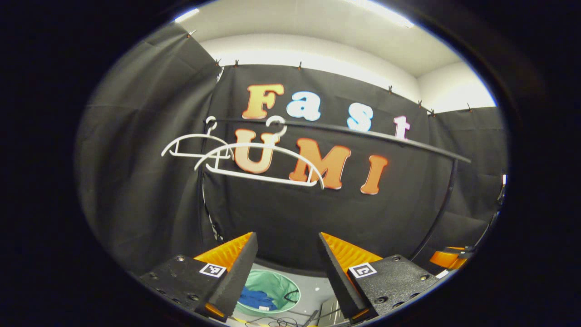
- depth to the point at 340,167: 81.8 centimetres
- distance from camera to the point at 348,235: 82.2 centimetres
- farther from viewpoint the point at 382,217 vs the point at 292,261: the point at 292,261
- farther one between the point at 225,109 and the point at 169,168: the point at 225,109
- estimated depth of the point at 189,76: 69.7 centimetres
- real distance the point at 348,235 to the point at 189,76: 175.3 centimetres
